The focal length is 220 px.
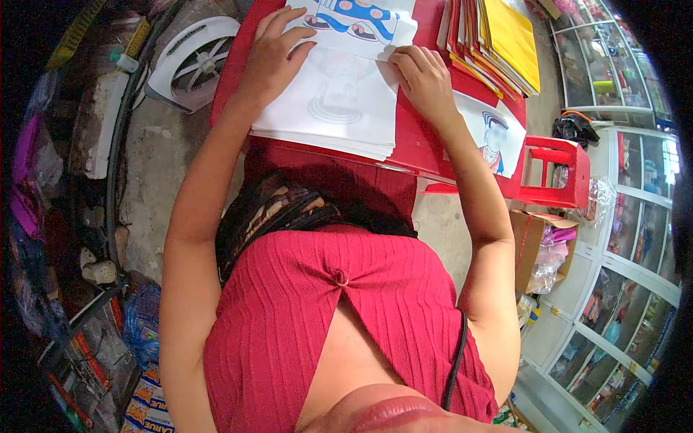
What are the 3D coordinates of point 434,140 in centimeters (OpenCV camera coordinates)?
(14.0, -13.5, 32.9)

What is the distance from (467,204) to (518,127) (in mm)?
277

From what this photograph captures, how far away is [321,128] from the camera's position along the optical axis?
27.7 cm

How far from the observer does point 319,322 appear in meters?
0.16

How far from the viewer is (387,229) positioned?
1.363ft

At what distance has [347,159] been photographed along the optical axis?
14.66 inches

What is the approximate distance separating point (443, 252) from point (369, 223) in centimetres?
74.0

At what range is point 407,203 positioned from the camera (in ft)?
1.38

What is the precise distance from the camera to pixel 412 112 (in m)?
0.32

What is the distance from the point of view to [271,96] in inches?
9.39

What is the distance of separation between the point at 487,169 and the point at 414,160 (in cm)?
12.2

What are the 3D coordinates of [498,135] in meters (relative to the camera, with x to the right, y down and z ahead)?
(0.281, -0.164, 0.325)

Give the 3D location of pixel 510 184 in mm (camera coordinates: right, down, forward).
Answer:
(361, -87, 397)

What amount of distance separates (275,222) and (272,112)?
15.1 cm

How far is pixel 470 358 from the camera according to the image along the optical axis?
15.3 cm

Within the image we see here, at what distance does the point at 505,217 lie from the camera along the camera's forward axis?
28.5cm

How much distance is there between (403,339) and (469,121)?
36.4 cm
